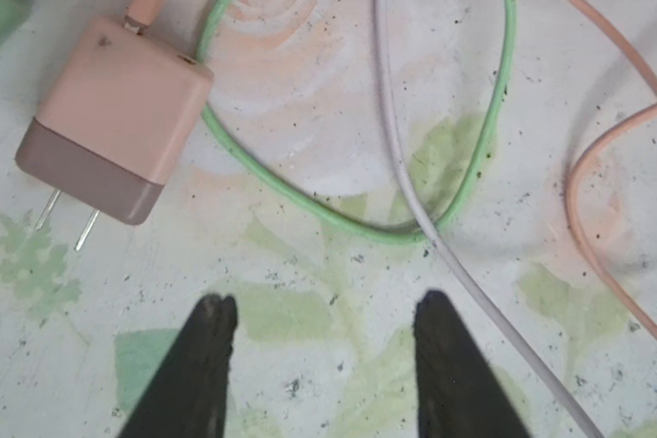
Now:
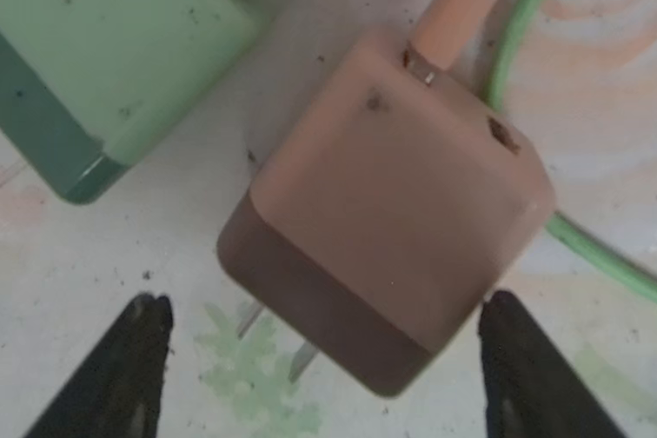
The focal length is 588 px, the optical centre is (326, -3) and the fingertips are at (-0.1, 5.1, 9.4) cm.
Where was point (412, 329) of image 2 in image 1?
[139, 170]
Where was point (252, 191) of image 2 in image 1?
[37, 115]
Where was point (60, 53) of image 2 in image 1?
out of view
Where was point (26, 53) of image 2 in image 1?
out of view
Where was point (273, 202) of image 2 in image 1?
[55, 113]
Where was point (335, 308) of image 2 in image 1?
[92, 173]
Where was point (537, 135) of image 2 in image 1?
[226, 88]
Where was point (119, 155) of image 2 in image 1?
out of view
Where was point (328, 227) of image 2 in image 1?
[89, 125]
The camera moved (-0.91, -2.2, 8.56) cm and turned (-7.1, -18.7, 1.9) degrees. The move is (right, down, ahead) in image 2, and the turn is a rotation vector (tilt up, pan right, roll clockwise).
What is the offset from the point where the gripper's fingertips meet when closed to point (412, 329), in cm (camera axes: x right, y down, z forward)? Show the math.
Match in image 1: (139, 170)
Lens distortion: small
Without the rotation = (139, 170) rotated by (7.1, 18.7, -1.9) degrees = (344, 89)
Disparity in y = 89 - 329 = -240 px
Pixels from centre = 89 - (-3) = 92 px
Depth = (focal length * move down - pixels from centre * move ahead) / disparity = (588 * (-2.2) - 92 * 8.56) / (-240) = (-1293.6 - 787.52) / (-240) = -2081.12 / (-240) = 8.7 cm
Right of the camera ≈ 1.3 cm
Down from the camera ≈ 4.6 cm
From the fingertips = (right, down, depth) - fingertips = (1.3, 4.6, 8.7) - (-0.1, 5.1, 9.4) = (1.4, -0.5, -0.7) cm
Between the fingers? yes
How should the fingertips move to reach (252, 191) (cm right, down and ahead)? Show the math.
Match in image 1: (37, 115)
Lens distortion: small
Without the rotation = (37, 115) rotated by (7.1, 18.7, -1.9) degrees = (254, 38)
Disparity in y = 38 - 191 = -153 px
Pixels from centre = 38 - (-3) = 41 px
Depth = (focal length * move down - pixels from centre * move ahead) / disparity = (588 * (-2.2) - 41 * 8.56) / (-153) = (-1293.6 - 350.96) / (-153) = -1644.56 / (-153) = 10.7 cm
Right of the camera ≈ -1.3 cm
Down from the camera ≈ 3.3 cm
From the fingertips = (right, down, depth) - fingertips = (-1.3, 3.3, 10.7) - (-0.1, 5.1, 9.4) = (-1.2, -1.8, 1.3) cm
Between the fingers? no
